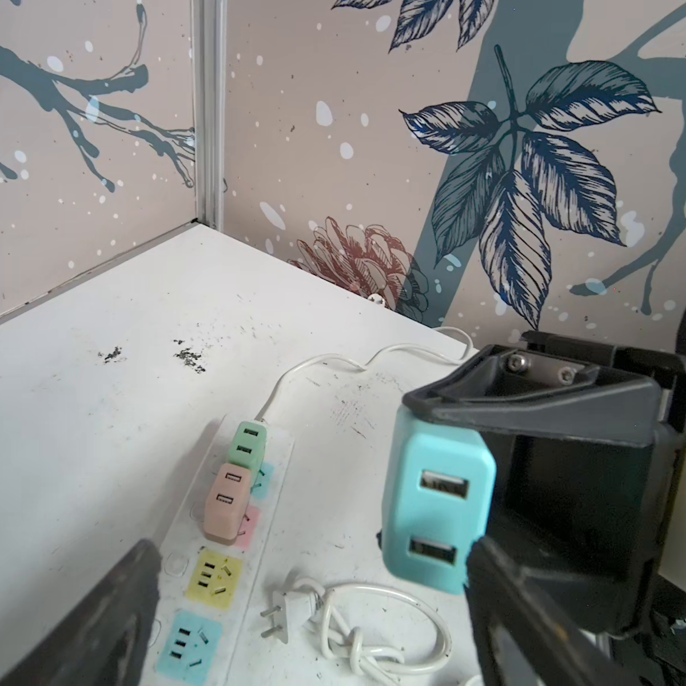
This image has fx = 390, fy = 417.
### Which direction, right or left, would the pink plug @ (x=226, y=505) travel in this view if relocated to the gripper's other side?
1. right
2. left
1. right

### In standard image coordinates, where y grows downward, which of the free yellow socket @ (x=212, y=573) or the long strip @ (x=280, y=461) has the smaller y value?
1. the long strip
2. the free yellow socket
1. the long strip

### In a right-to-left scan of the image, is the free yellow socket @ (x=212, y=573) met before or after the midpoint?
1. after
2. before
1. after

